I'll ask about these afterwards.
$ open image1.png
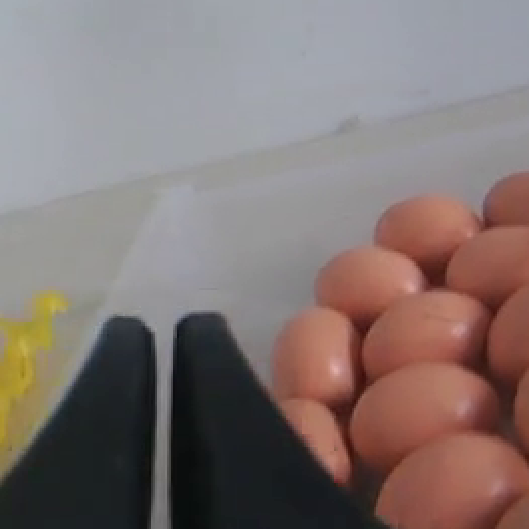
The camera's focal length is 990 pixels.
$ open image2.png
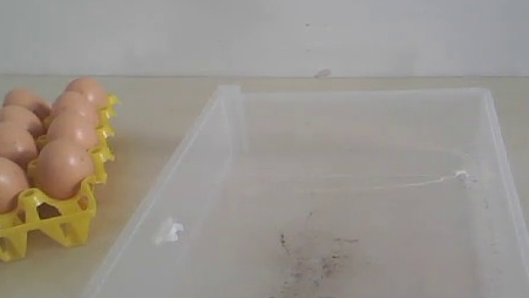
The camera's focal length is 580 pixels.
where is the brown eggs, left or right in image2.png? left
